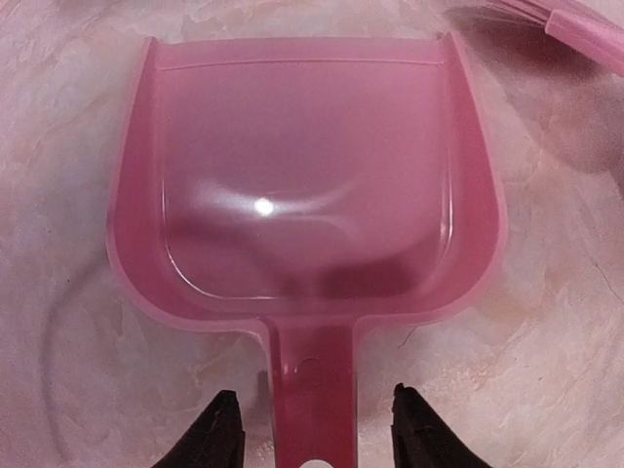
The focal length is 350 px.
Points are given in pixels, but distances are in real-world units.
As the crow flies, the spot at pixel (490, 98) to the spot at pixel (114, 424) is 232 mm.
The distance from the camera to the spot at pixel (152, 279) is 122 mm.
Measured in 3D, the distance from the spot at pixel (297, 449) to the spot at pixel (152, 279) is 81 mm.
